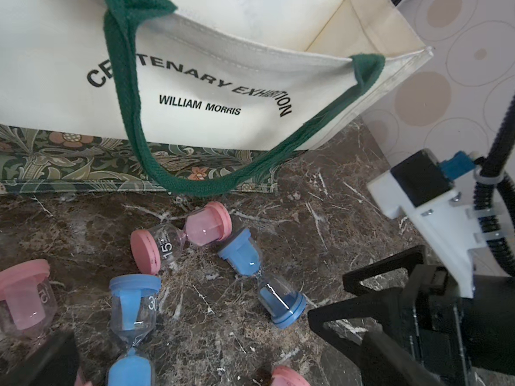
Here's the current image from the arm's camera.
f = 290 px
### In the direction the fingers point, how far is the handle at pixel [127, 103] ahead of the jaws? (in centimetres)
approximately 10.3 centimetres

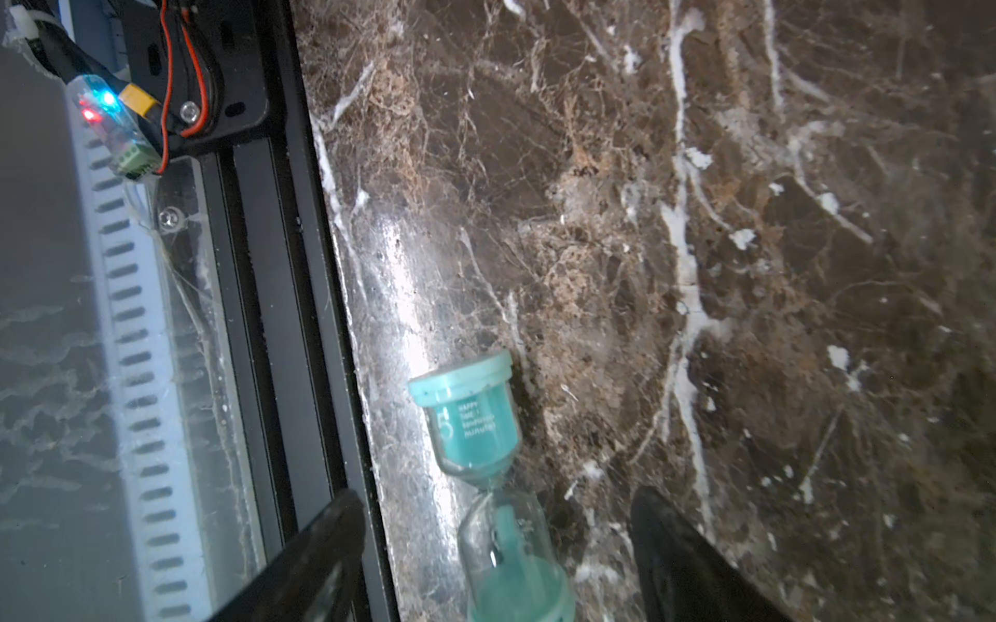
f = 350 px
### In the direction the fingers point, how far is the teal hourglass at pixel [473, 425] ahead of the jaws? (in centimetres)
approximately 3.4 centimetres

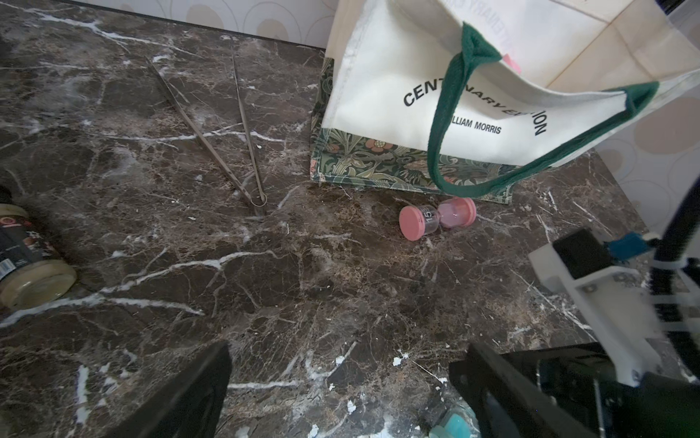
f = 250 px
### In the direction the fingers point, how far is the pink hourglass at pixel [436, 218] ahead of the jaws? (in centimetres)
approximately 22.1 centimetres

